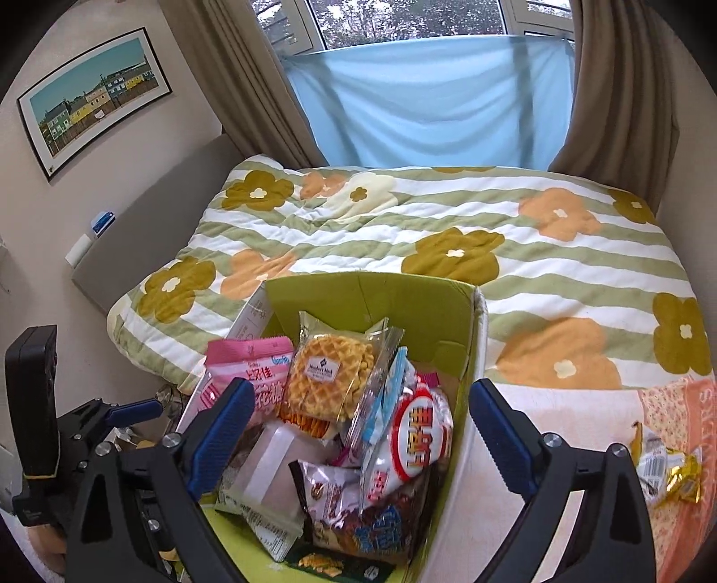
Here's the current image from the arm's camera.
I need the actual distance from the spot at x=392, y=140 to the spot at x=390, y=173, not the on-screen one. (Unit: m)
Approx. 0.335 m.
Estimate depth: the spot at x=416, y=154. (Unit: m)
Approx. 1.157 m.
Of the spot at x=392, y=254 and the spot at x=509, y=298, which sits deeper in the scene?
The spot at x=392, y=254.
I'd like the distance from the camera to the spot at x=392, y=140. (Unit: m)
Approx. 1.141 m.
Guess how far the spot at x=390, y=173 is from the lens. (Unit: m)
Approx. 0.969 m.
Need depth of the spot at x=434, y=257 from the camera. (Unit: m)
Approx. 0.681 m.
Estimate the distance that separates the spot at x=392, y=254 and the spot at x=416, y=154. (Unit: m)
Approx. 0.750 m.
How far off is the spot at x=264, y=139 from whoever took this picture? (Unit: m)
Approx. 1.135 m.
